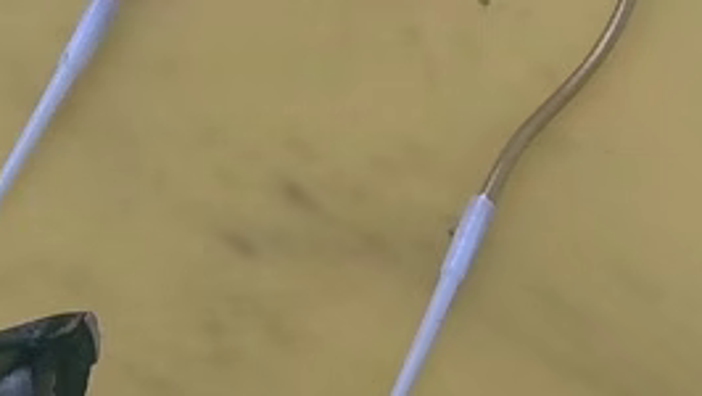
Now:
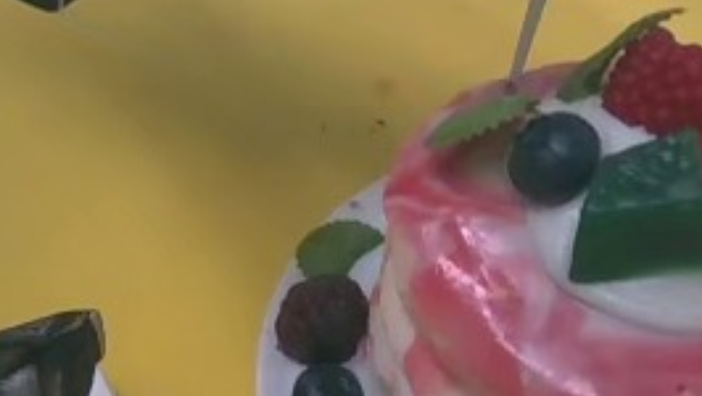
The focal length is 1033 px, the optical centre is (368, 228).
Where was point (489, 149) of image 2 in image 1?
out of view
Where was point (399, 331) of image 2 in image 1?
out of view
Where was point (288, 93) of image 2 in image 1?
out of view
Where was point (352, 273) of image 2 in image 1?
out of view
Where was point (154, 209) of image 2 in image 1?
out of view
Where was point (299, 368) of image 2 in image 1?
out of view
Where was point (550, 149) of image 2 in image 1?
out of view
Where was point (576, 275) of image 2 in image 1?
out of view
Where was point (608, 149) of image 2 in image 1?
out of view
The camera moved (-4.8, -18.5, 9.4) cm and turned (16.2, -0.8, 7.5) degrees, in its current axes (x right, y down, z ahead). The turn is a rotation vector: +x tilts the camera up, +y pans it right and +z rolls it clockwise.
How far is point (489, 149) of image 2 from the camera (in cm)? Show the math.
Same point in image 1: out of view, so can't triangulate
Estimated depth ≈ 17.0 cm
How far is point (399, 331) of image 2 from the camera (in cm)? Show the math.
Same point in image 1: out of view, so can't triangulate
Estimated depth ≈ 17.6 cm
